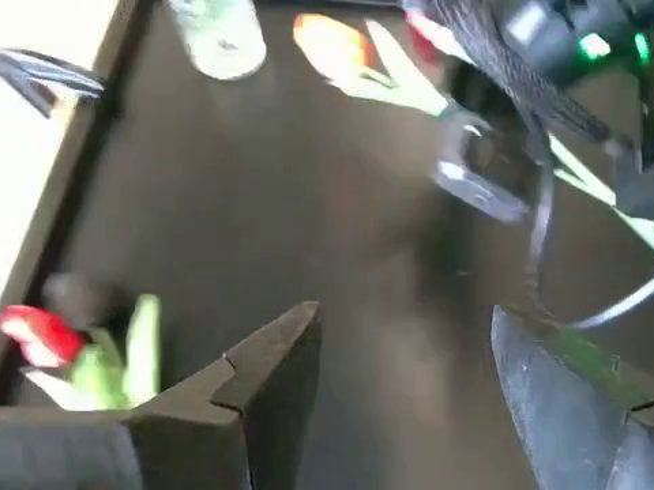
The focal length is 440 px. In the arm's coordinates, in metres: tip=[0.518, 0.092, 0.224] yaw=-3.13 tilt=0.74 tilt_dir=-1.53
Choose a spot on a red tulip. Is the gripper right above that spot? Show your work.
Red tulip: at (37, 328)
Spot straight below the gripper: (396, 393)
Offset right in the picture ≈ -0.239 m
Offset up in the picture ≈ 0.037 m
Picture right, in the arm's axes = (cos(yaw), sin(yaw)) = (cos(-3.13), sin(-3.13)) = (-1.000, -0.012)
Picture up, in the arm's axes = (-sin(yaw), cos(yaw)) = (0.012, -1.000)
Move = offset right × picture right + offset up × picture up = -0.239 × (-1.000, -0.012) + 0.037 × (0.012, -1.000) = (0.239, -0.034) m
New position = tip + move = (0.518, 0.092) + (0.239, -0.034) = (0.757, 0.058) m
Length of the move = √(0.239² + (-0.034)²) = 0.241 m
Lined up (within 0.02 m)? 0.241 ≥ 0.02, so no
